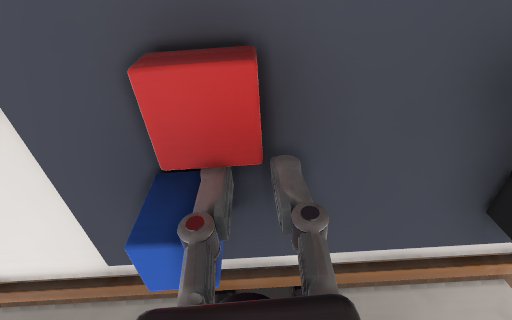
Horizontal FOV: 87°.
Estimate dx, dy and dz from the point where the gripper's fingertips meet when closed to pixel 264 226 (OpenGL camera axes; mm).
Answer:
(7, -33, -61)

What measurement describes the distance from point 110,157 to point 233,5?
10.0 cm

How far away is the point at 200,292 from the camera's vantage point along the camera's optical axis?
0.077 meters

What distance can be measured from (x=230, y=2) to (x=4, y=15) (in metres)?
0.088

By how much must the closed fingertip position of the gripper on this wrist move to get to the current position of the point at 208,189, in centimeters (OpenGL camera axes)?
(-1.7, 0.0, 1.1)

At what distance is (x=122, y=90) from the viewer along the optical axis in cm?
12.3

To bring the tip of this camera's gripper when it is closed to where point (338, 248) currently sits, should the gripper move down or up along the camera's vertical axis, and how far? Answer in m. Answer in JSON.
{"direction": "down", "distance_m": 0.053}

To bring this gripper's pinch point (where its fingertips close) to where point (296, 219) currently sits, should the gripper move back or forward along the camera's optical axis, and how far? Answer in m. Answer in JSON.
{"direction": "back", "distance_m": 0.028}

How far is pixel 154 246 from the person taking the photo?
112 mm

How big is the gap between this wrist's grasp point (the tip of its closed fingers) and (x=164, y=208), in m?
0.044

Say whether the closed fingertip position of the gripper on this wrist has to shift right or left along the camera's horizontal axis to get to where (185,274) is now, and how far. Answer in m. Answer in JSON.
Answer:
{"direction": "left", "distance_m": 0.019}

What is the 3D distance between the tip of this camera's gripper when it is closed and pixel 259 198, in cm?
4.8

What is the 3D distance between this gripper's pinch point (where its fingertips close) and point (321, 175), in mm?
54

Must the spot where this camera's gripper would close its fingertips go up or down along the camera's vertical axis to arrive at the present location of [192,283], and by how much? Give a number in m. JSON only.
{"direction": "down", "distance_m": 0.023}

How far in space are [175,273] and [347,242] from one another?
125 millimetres

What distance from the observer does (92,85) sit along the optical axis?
0.121 metres

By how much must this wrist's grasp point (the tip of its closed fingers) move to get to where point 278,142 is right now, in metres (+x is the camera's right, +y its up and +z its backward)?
(0.014, 0.021, -0.022)

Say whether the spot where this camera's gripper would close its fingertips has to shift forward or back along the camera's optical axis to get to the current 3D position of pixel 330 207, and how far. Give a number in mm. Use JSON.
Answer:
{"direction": "forward", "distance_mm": 52}

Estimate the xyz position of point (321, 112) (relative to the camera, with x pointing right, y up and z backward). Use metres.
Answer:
(0.032, 0.023, -0.132)

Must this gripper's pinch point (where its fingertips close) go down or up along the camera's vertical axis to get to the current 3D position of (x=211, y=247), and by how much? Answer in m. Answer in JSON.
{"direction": "down", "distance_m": 0.019}
